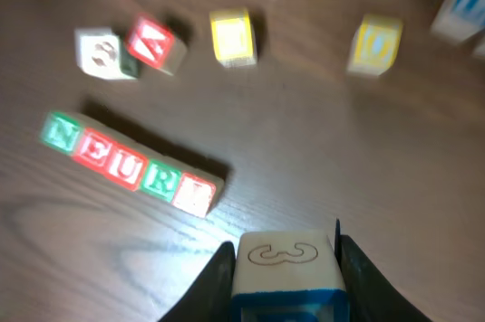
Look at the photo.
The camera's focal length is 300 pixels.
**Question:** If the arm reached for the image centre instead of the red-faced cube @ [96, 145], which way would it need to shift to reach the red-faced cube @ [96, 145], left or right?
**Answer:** left

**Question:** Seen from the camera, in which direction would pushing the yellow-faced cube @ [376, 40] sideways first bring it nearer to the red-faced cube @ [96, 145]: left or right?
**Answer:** left

